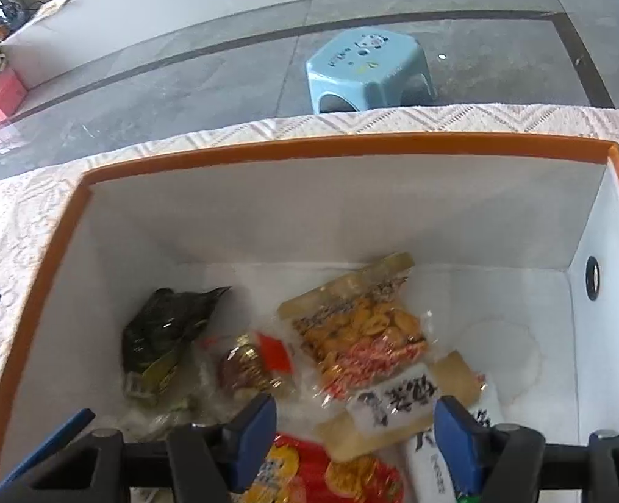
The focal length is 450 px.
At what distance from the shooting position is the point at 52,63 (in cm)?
163.3

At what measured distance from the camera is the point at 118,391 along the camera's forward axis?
27.3 centimetres

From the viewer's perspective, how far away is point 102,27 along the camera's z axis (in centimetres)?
148.8

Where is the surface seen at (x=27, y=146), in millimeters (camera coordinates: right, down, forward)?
(-1083, -423, 1471)

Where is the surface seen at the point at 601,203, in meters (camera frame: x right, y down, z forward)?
(0.138, -0.026, 0.186)

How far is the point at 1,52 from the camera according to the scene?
1.538m

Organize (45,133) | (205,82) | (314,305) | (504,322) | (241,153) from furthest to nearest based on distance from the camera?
1. (45,133)
2. (205,82)
3. (314,305)
4. (504,322)
5. (241,153)

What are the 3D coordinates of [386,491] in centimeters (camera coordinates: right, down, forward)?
(3.5, 11.3, 19.2)

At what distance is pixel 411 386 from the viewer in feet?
0.739

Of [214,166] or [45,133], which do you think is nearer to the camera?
[214,166]

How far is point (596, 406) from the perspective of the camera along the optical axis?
0.182 m

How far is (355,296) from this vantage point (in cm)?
26.4

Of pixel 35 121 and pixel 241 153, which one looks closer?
pixel 241 153

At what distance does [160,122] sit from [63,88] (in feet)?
2.603

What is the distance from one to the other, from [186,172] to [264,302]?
103mm

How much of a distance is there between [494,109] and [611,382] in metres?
0.249

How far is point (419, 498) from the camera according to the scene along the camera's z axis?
197mm

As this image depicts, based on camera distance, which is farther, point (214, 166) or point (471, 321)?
point (471, 321)

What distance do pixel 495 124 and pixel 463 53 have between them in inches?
32.87

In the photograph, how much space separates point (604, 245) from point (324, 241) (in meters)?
0.157

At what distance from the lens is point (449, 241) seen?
9.84 inches

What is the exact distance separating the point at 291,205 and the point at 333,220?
0.025 m

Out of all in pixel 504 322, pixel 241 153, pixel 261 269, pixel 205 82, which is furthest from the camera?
pixel 205 82
